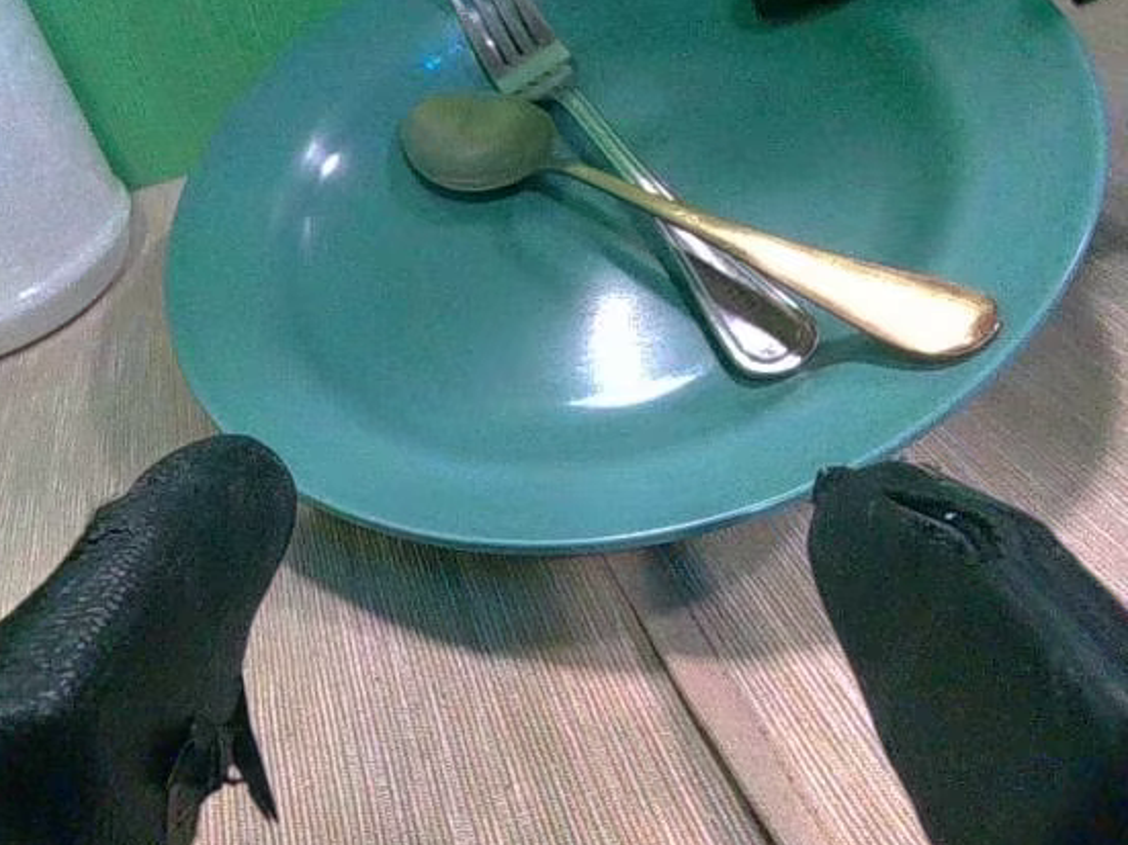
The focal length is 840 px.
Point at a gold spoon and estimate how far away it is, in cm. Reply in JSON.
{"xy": [480, 142], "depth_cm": 24.5}
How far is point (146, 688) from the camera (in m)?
0.067
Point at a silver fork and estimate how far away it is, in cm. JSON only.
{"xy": [756, 322], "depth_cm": 19.0}
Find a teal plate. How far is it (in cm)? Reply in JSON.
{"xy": [484, 373], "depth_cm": 21.0}
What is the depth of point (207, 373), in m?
0.208
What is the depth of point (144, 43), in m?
0.320
